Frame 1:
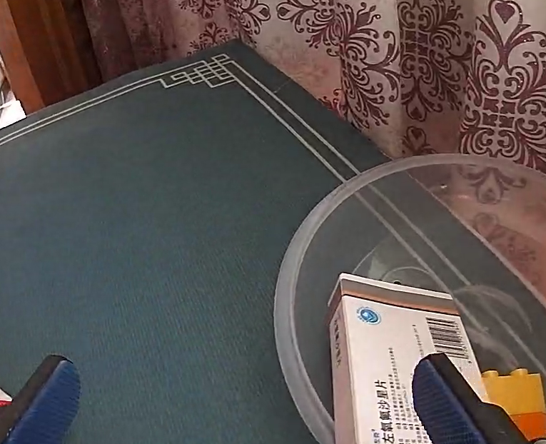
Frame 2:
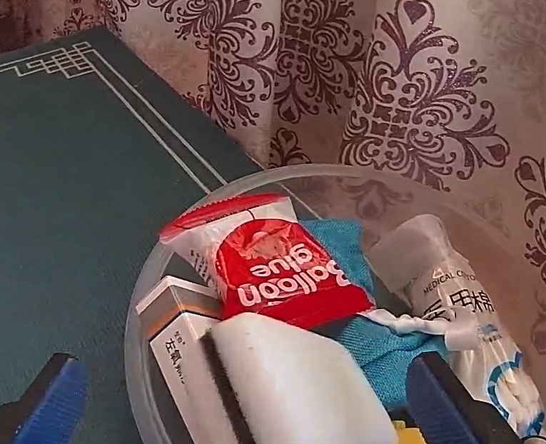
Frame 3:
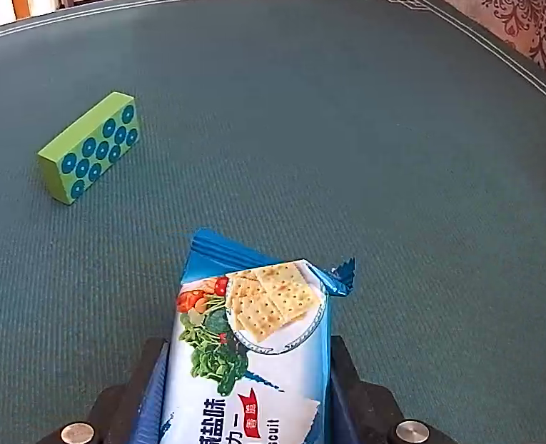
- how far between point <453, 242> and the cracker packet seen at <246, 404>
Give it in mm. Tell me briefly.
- approx 140 mm
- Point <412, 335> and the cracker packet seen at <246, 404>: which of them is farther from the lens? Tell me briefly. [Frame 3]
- The more distant is point <412, 335>.
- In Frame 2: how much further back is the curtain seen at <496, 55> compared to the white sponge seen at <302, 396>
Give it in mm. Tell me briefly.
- About 85 mm further away.
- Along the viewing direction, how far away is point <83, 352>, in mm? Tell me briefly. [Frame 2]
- Looks like 187 mm.
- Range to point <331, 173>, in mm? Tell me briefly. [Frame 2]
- It's 260 mm away.
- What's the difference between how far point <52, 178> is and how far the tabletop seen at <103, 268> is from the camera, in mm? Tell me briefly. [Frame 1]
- 78 mm, approximately.
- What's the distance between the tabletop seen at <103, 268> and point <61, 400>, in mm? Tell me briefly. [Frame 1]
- Straight line: 194 mm.
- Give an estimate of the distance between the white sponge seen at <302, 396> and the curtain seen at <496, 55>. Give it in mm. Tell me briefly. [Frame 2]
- Around 195 mm, point to point.
